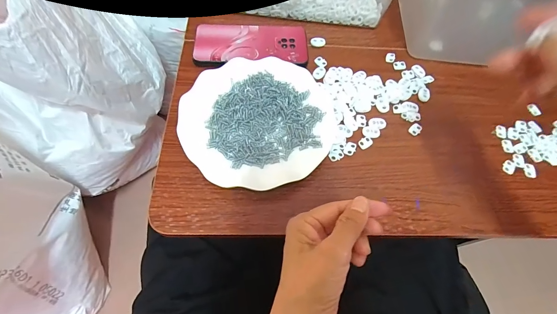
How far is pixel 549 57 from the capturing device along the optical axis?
0.19m

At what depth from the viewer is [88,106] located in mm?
544

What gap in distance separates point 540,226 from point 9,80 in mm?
788

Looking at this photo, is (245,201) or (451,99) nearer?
(245,201)

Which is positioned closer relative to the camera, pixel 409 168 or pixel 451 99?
pixel 409 168

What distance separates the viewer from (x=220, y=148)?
1.086ft

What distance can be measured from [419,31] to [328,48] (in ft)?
0.50

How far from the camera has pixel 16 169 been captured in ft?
1.56

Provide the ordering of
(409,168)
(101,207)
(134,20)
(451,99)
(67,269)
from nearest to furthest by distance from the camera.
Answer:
(409,168), (451,99), (67,269), (134,20), (101,207)

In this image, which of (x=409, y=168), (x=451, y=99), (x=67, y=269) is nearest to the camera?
(x=409, y=168)

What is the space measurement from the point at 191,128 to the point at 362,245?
0.23 meters

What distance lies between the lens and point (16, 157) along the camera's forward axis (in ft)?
1.64

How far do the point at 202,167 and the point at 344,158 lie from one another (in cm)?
16.9

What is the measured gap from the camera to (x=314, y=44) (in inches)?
17.10

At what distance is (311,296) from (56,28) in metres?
0.57

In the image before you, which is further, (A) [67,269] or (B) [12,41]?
(A) [67,269]

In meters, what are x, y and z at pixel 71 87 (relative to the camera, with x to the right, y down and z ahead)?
(-0.371, -0.124, 0.505)

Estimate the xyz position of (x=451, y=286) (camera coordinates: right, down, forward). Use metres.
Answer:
(0.236, 0.176, 0.384)

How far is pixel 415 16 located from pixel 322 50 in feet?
0.56

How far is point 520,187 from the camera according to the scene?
0.34m

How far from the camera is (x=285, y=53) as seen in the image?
0.41 metres

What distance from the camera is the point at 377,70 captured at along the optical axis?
417mm

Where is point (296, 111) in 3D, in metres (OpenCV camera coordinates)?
(0.023, -0.057, 0.358)
